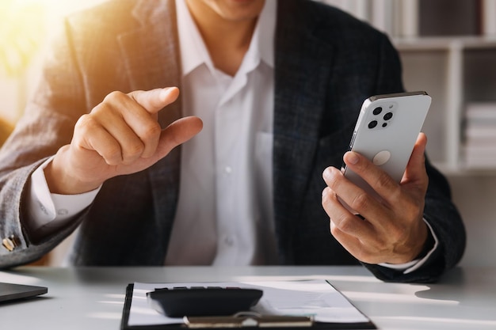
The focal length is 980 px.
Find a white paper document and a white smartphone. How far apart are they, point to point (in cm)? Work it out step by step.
White paper document: pixel (268, 304), depth ≈ 89.2 cm
White smartphone: pixel (388, 133), depth ≈ 97.7 cm
Offset in the image plane ≈ 20.1 cm
Depth offset = 97.7 - 89.2 = 8.5 cm
Straight-line distance = √(offset in the image plane² + depth offset²) = √(20.1² + 8.5²) = 21.8 cm
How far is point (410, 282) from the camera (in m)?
1.067
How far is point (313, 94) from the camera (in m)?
1.368
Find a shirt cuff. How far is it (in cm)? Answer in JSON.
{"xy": [53, 202], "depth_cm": 110.6}
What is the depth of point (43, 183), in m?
1.097
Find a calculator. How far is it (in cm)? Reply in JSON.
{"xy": [203, 301], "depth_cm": 83.4}
